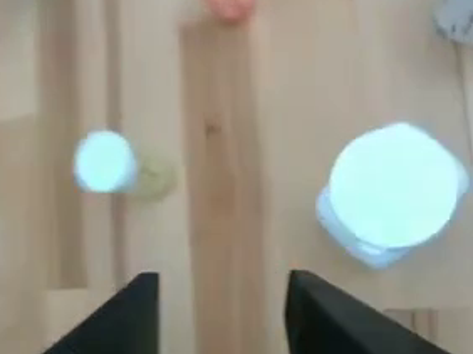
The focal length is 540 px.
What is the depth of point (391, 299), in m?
0.247
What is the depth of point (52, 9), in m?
0.318
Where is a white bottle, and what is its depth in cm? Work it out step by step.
Location: (389, 198)
Edge pixels: (344, 148), (433, 237)
Apparent span = sqrt((433 - 344)**2 + (237 - 148)**2) = 126 px
Real span ~ 3.9 cm
Distance from the camera = focal length * real span / apparent span = 540 * 3.9 / 126 = 16.7 cm
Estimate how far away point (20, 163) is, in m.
0.318
